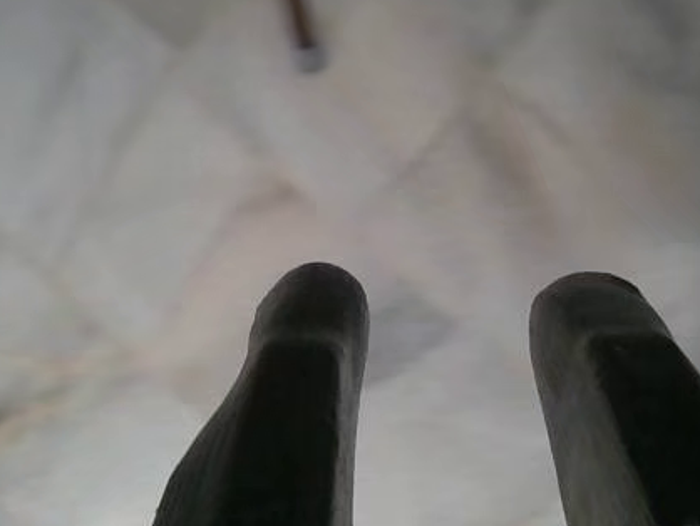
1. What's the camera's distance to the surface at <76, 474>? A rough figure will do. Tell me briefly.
Estimated at 75 cm.
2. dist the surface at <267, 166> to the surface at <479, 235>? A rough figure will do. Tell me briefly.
23 cm
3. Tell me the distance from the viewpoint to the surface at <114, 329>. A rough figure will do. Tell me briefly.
Looks like 74 cm.
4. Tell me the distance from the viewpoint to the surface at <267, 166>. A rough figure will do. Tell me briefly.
About 69 cm from the camera.
